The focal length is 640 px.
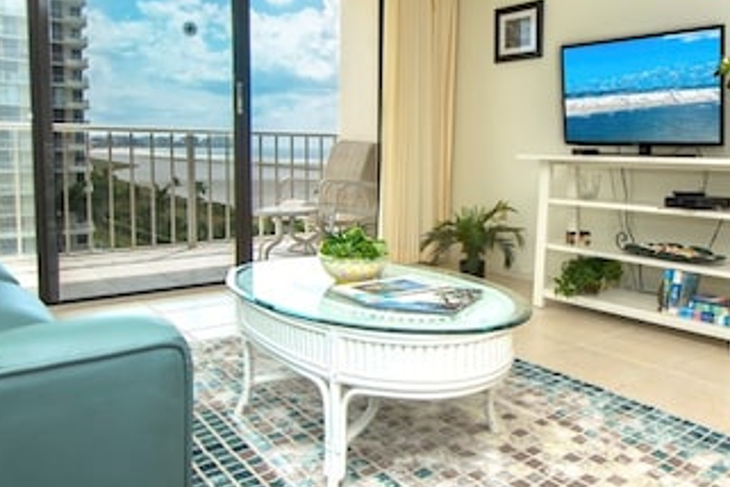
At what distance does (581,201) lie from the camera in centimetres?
306

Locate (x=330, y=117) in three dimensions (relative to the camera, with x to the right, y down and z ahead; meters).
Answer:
(-0.22, -0.92, 4.66)

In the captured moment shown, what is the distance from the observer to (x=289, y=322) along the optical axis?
1709 mm

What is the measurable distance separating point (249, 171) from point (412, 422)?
219cm

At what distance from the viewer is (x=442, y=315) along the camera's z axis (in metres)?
1.64

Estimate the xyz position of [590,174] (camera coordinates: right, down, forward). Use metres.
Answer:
(1.22, -0.38, 3.29)

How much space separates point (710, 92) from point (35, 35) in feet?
10.2

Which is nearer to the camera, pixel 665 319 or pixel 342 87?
pixel 665 319

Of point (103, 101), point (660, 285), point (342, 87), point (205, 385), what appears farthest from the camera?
point (342, 87)

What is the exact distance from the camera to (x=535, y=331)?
2.86m

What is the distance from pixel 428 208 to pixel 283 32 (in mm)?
1472

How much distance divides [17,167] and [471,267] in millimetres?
2623

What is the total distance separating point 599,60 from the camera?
3021mm

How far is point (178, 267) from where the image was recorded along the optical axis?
4402 mm

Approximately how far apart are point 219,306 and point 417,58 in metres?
2.01

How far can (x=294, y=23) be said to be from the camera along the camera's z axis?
420 centimetres

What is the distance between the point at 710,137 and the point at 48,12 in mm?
3138

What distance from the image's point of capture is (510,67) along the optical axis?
389 cm

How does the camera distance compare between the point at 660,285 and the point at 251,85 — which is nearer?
the point at 660,285

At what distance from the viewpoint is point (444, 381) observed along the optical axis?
1557mm

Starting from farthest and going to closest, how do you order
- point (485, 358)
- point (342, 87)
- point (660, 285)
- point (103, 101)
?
1. point (342, 87)
2. point (103, 101)
3. point (660, 285)
4. point (485, 358)

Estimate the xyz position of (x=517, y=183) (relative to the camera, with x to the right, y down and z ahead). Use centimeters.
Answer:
(97, -38, 391)
